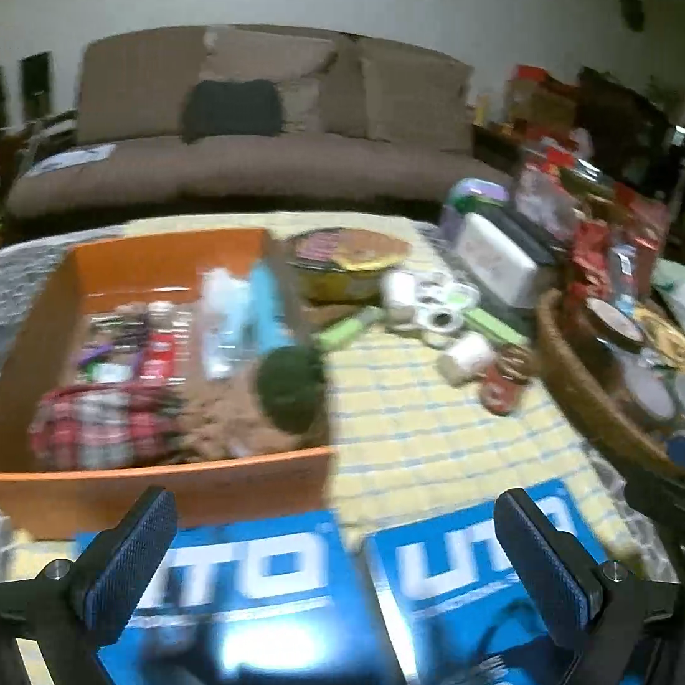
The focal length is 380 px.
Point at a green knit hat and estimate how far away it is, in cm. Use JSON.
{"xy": [291, 374], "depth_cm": 24.2}
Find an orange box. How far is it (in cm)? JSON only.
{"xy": [101, 276], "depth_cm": 37.4}
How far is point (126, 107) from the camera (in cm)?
110.5
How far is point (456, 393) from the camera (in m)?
0.39
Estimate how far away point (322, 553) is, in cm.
20.1
